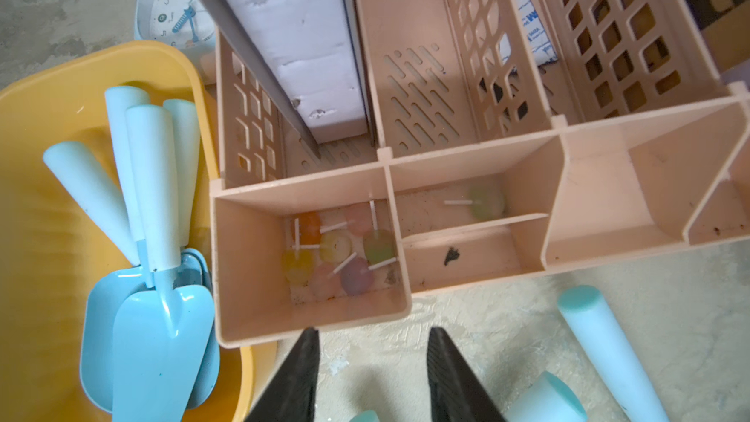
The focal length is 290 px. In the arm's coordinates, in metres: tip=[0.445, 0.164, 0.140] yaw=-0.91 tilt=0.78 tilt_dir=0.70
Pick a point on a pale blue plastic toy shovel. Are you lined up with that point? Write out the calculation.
Pale blue plastic toy shovel: pixel (162, 326)
Spot straight below the gripper: (380, 318)
Offset right in the picture ≈ -0.142 m
Offset up in the picture ≈ -0.004 m
Picture right, in the arm's axes = (cos(yaw), sin(yaw)) = (cos(-0.91), sin(-0.91)) = (0.614, -0.790)
Picture up, in the arm's axes = (-sin(yaw), cos(yaw)) = (0.790, 0.614)
Move = offset right × picture right + offset up × picture up = -0.142 × (0.614, -0.790) + (-0.004) × (0.790, 0.614) = (-0.090, 0.110) m
Goal = tip + move = (0.445, 0.164) + (-0.090, 0.110) = (0.355, 0.274) m
Length of the move = √((-0.090)² + 0.110²) = 0.142 m
Lined up (within 0.02 m)? 0.142 ≥ 0.02, so no
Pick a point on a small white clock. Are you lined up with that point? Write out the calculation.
Small white clock: pixel (174, 21)
Spot straight below the gripper: (380, 318)
Offset right in the picture ≈ -0.172 m
Offset up in the picture ≈ 0.217 m
Picture right, in the arm's axes = (cos(yaw), sin(yaw)) = (cos(-0.91), sin(-0.91)) = (0.614, -0.790)
Picture up, in the arm's axes = (-sin(yaw), cos(yaw)) = (0.790, 0.614)
Move = offset right × picture right + offset up × picture up = -0.172 × (0.614, -0.790) + 0.217 × (0.790, 0.614) = (0.066, 0.269) m
Goal = tip + move = (0.445, 0.164) + (0.066, 0.269) = (0.511, 0.433) m
Length of the move = √(0.066² + 0.269²) = 0.277 m
Lined up (within 0.02 m)? 0.277 ≥ 0.02, so no
